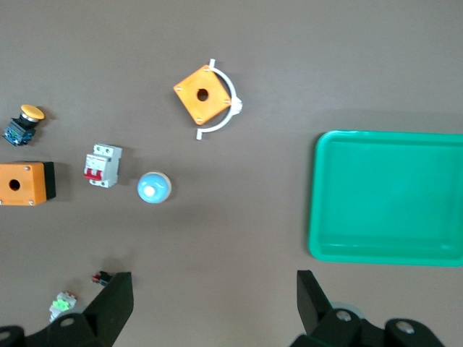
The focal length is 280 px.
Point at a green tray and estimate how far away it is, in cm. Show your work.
Location: (388, 189)
Edges: (385, 263), (390, 132)
Apparent size = √((390 − 385)² + (263 − 132)²) = 131 px
True size ≈ 26.6 cm
Depth = focal length × true size / apparent size = 280 × 26.6 / 131 = 56.9 cm
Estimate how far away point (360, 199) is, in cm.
57.0
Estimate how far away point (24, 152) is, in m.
0.57
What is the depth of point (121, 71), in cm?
54.0
